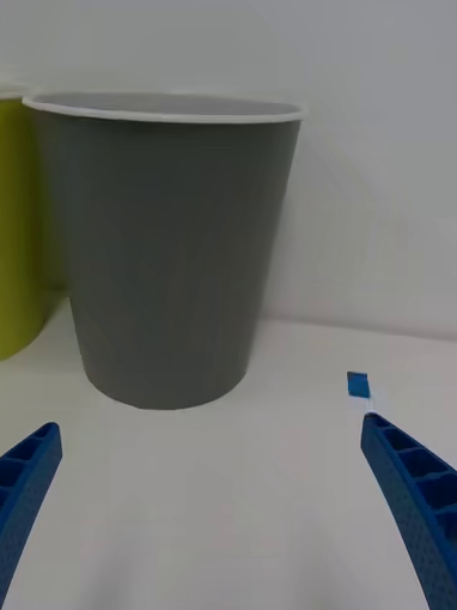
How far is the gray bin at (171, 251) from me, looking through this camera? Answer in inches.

12.4 inches

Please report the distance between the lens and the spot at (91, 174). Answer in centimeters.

28.9 centimeters

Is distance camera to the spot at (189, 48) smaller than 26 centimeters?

No

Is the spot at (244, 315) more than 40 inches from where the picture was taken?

No

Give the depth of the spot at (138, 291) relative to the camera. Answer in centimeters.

33.3 centimeters

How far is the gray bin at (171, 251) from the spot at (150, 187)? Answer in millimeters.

47 millimeters

